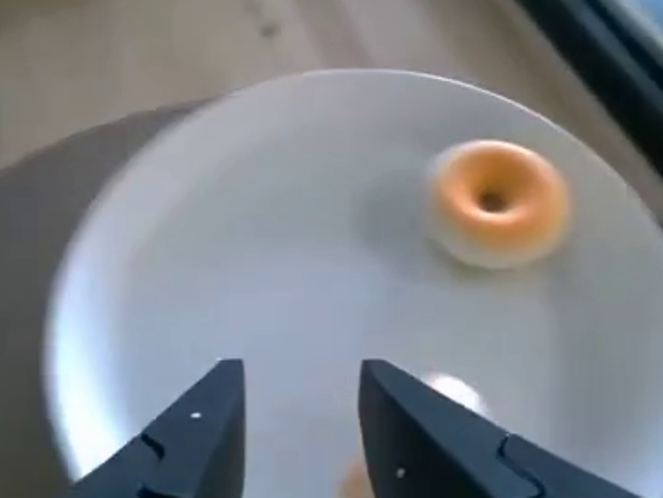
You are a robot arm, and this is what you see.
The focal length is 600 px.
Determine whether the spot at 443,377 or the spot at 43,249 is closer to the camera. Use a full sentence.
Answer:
Checking the spot at 443,377 against the spot at 43,249, the one with less depth is the spot at 443,377.
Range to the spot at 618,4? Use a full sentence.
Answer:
In this image, the depth of the spot at 618,4 is roughly 0.270m.
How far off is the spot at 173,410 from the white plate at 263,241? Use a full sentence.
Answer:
The distance from the white plate at 263,241 to the spot at 173,410 is 0.148m.
